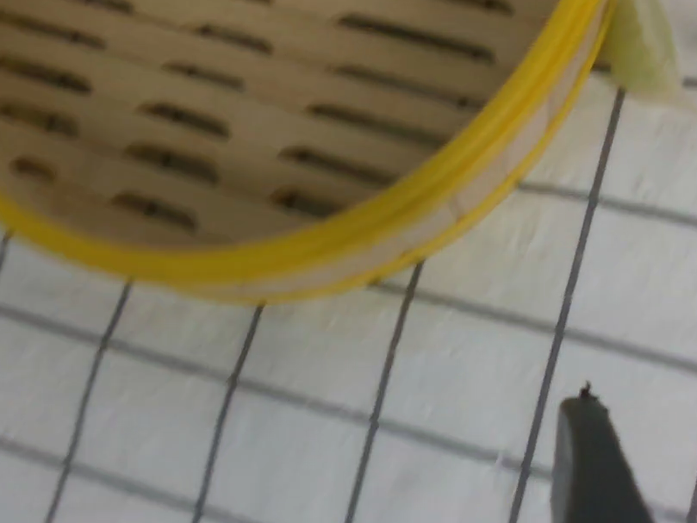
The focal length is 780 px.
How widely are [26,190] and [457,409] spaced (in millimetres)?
146

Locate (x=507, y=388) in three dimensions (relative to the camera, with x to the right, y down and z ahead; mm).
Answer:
(49, 39, 239)

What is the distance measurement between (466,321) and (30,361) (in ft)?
0.51

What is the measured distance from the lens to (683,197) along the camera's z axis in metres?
0.23

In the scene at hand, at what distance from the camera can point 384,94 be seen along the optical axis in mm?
244

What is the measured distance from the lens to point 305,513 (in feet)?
0.82

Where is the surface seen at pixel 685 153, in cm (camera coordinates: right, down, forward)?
(10.3, -3.3, 23.6)

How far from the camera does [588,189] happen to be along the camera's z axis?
242mm

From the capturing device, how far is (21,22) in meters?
0.27

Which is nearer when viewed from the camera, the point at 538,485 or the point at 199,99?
the point at 538,485

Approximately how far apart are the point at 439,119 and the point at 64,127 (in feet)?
0.41

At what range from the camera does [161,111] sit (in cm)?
26.5

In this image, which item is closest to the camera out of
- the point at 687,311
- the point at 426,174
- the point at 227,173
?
the point at 426,174

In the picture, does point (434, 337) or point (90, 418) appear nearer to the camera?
point (434, 337)

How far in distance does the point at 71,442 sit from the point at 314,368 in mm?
90

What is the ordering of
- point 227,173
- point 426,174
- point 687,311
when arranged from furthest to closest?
point 227,173 > point 687,311 > point 426,174

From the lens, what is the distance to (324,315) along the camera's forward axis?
10.17 inches

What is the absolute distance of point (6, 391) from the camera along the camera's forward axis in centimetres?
28.5

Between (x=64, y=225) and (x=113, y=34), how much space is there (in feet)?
0.27

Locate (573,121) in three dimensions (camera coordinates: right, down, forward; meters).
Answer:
(0.072, -0.044, 0.246)

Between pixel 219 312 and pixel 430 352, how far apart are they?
0.07m

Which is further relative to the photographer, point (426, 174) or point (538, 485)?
point (538, 485)

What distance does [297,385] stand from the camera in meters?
0.26
